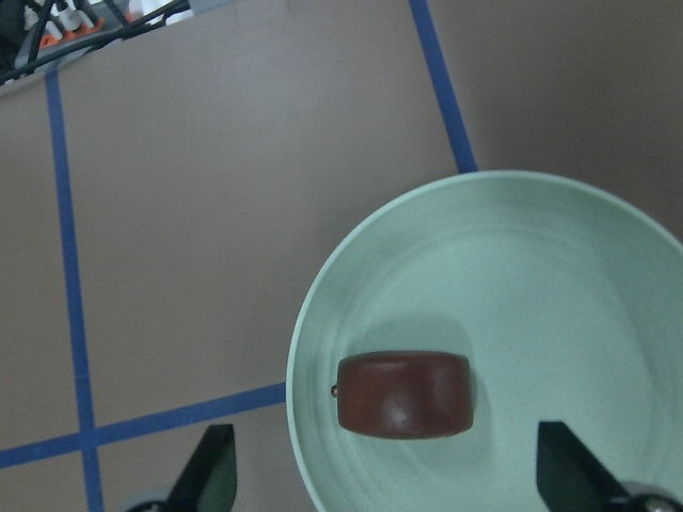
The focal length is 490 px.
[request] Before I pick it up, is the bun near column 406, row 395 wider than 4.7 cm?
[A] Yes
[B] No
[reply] [B] No
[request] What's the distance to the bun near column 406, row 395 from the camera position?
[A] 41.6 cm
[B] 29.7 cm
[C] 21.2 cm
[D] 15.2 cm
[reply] [C] 21.2 cm
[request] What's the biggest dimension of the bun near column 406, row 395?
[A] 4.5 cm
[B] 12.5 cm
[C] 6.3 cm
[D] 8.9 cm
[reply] [C] 6.3 cm
